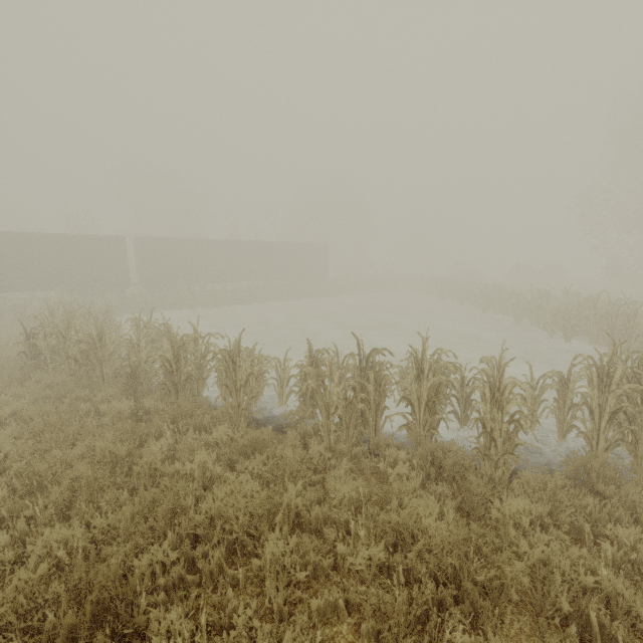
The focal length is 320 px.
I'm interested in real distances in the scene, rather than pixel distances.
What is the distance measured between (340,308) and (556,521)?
22923 millimetres

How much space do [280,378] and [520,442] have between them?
4829 millimetres

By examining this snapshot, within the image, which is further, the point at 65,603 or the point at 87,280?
the point at 87,280

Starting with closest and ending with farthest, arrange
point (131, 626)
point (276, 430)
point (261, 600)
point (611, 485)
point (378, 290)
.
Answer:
point (131, 626) → point (261, 600) → point (611, 485) → point (276, 430) → point (378, 290)

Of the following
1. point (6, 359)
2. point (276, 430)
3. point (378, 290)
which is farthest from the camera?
point (378, 290)

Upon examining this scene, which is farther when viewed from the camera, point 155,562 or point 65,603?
point 155,562

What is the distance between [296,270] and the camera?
33.7 metres

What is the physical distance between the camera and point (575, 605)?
113 inches

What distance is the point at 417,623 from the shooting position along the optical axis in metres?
2.92

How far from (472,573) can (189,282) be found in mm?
28003

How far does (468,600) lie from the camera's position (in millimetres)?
2830

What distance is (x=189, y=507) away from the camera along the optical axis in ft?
12.6

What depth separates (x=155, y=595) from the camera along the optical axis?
2.97 metres

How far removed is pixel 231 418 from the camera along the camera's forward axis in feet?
19.7

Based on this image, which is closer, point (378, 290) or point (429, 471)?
point (429, 471)

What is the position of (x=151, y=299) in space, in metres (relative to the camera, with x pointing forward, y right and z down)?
(22.75, -12.05, -1.53)

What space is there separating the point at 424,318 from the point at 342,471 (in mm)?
17389

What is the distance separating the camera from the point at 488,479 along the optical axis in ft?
14.9

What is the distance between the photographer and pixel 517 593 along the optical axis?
321 cm

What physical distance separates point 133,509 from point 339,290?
3025 cm
